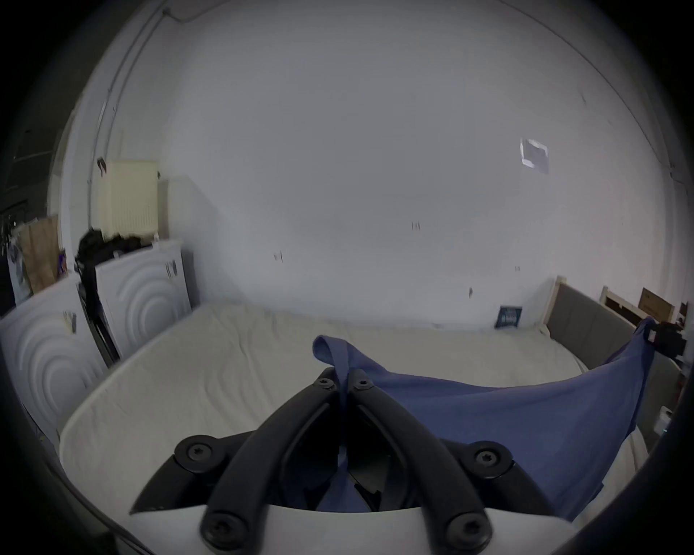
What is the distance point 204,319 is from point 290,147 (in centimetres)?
89.1

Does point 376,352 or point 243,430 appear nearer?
point 243,430

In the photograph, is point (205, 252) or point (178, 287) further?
point (205, 252)

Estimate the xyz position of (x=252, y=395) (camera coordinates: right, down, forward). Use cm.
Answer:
(-26.3, 32.5, 47.4)

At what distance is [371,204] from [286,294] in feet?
2.007

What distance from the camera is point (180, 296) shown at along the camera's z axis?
0.934 meters

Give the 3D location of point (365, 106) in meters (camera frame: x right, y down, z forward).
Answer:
(0.083, -0.779, 0.713)

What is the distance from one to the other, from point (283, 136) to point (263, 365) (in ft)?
3.216

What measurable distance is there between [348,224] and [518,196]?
0.874 m

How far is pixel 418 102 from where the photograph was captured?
67.4 centimetres

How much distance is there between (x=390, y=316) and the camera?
0.998m

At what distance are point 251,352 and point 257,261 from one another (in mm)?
517

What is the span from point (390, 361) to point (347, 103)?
110.7cm

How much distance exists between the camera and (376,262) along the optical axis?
3.054 feet

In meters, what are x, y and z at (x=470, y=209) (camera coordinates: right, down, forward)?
(0.563, -0.319, 0.800)

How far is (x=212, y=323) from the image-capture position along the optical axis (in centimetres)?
77.4

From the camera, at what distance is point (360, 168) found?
81.6 centimetres

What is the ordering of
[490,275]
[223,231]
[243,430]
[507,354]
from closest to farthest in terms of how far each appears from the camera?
[243,430]
[507,354]
[490,275]
[223,231]

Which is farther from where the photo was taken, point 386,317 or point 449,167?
point 386,317

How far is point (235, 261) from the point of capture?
1.028 metres

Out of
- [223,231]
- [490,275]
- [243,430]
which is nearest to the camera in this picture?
[243,430]

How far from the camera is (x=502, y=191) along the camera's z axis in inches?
29.33

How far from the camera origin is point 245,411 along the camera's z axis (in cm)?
42.0
